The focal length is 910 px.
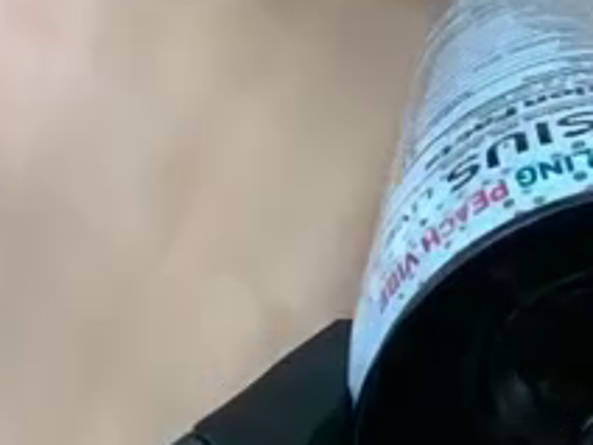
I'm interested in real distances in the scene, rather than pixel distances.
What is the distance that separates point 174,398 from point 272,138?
117 mm

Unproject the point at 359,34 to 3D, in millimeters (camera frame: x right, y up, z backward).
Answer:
(28, 79, -384)

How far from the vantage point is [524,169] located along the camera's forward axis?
0.255 feet

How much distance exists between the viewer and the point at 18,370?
41.1cm

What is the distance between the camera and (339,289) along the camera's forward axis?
0.39 meters

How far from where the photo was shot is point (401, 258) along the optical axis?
8.3cm

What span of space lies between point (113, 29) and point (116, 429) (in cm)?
16.8

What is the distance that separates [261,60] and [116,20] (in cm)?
6.3

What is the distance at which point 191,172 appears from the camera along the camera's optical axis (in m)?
0.40

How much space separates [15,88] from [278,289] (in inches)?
5.47

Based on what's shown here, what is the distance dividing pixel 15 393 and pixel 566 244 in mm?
370

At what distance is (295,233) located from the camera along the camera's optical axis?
0.39 metres

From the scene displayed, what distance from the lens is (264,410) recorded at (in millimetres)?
81

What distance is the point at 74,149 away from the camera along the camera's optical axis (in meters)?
0.41

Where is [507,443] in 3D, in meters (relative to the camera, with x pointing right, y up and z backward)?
(0.020, -0.021, -0.083)

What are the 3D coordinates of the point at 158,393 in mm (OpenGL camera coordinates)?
(-56, -72, -402)

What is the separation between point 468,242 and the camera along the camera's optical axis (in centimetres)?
7.5
